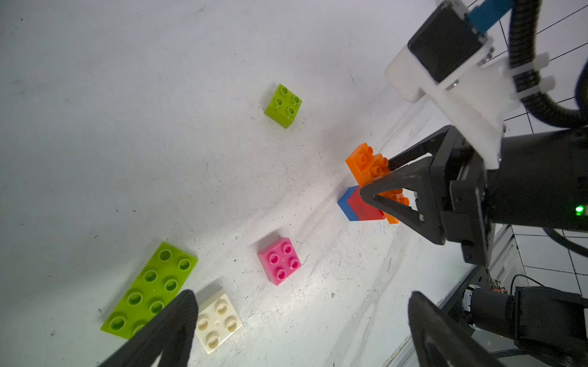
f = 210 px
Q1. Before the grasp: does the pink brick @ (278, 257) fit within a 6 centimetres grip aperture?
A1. Yes

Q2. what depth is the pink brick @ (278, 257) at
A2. ~19.7 centimetres

